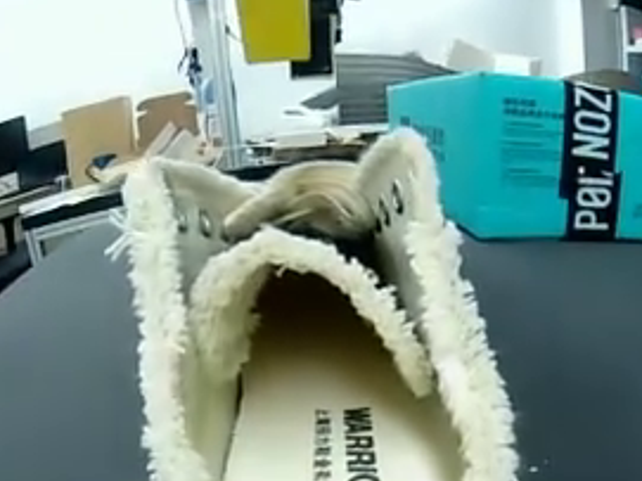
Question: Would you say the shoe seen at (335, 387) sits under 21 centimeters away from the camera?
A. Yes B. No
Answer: A. Yes

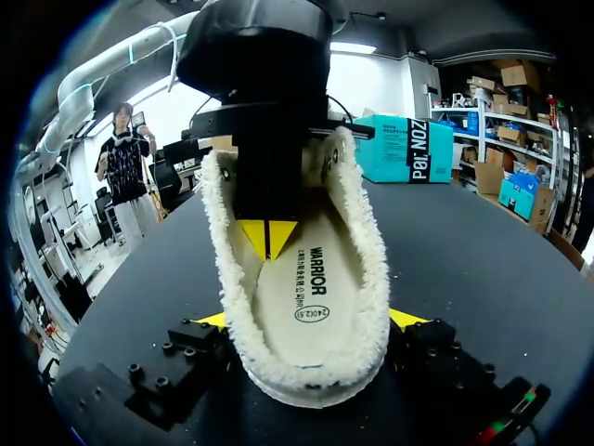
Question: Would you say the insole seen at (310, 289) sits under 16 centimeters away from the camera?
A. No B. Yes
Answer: B. Yes

